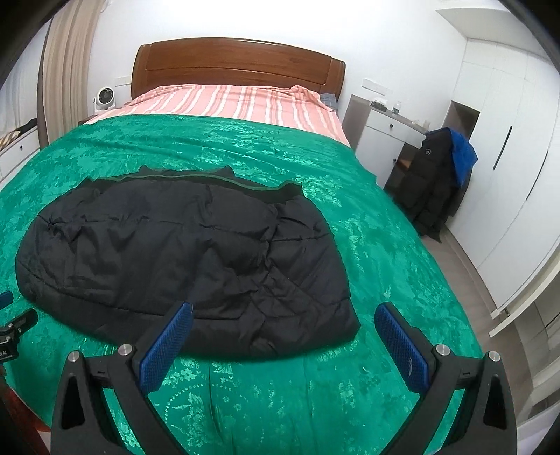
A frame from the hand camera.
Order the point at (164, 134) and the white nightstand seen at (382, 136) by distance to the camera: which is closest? the point at (164, 134)
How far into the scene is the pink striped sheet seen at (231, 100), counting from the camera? 1303 millimetres
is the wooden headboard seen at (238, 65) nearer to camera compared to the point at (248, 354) no
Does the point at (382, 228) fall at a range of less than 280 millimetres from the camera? no
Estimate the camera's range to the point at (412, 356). 63 millimetres
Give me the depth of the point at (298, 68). 1443 millimetres
